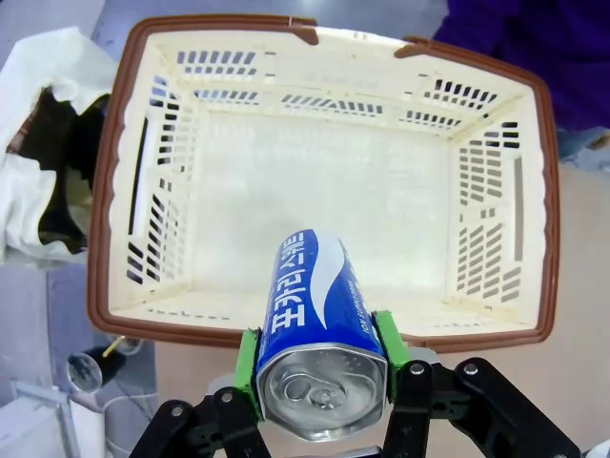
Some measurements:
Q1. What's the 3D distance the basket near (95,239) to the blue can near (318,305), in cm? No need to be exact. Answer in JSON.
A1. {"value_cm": 19}

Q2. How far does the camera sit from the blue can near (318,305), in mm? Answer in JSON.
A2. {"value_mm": 126}

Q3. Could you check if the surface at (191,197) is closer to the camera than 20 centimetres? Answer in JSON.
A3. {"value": false}

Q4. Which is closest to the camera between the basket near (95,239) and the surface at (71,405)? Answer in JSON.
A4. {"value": "basket near (95,239)"}

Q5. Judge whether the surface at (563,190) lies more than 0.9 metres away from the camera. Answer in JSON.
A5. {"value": false}

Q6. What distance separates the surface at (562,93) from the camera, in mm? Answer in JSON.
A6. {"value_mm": 356}

